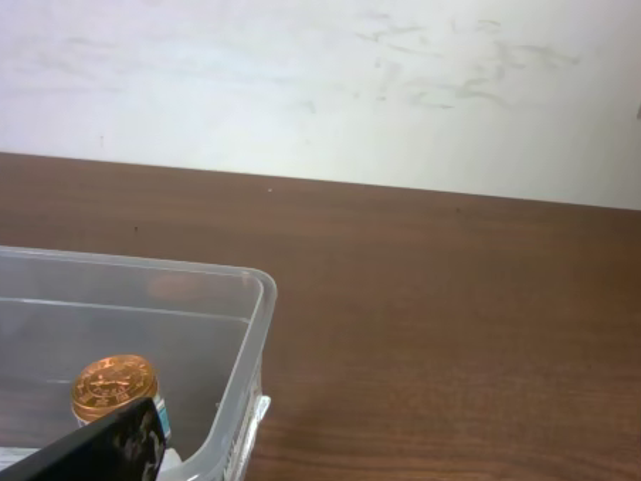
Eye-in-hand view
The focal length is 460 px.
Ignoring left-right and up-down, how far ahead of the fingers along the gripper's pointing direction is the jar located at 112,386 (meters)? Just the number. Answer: 0.112
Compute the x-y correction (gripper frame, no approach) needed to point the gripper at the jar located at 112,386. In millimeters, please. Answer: 139 left; 88 down
